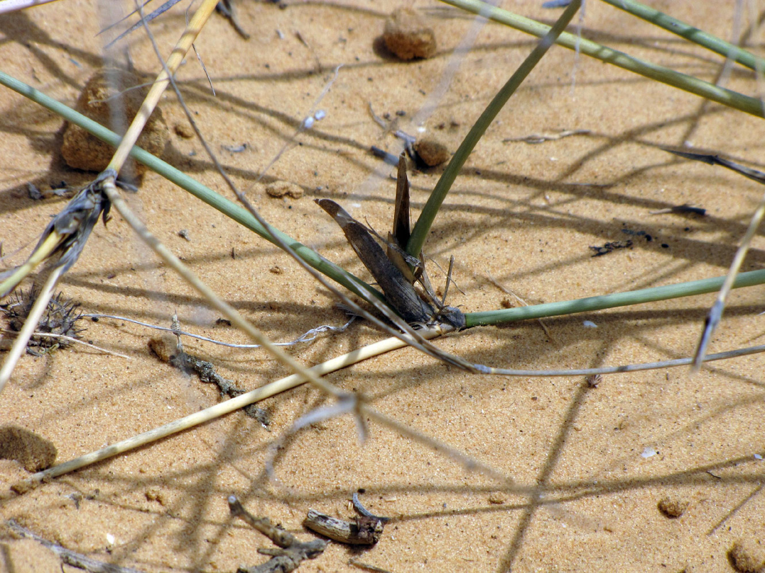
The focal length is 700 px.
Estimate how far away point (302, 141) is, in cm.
20.5
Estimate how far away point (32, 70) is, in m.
0.189
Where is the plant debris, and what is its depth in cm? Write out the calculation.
Position in the image: (203, 373)
Edges: (150, 339), (269, 419)
Size in pixels = √((269 − 150)² + (419 − 339)²) = 143 px
Physical size ≈ 3.0 cm
Depth = focal length × physical size / size in pixels = 700 × 3.0 / 143 = 14.7 cm
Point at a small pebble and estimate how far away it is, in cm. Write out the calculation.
Position in the image: (102, 110)
Edges: (87, 170), (136, 76)
Size in pixels = √((136 − 87)² + (170 − 76)²) = 106 px
Physical size ≈ 2.7 cm
Depth = focal length × physical size / size in pixels = 700 × 2.7 / 106 = 17.8 cm
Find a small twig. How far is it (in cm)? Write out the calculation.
Position in the image: (232, 345)
Edges: (83, 315), (342, 331)
Size in pixels = √((342 − 83)² + (331 − 315)²) = 259 px
Physical size ≈ 5.8 cm
Depth = focal length × physical size / size in pixels = 700 × 5.8 / 259 = 15.7 cm
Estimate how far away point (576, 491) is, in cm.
13.8
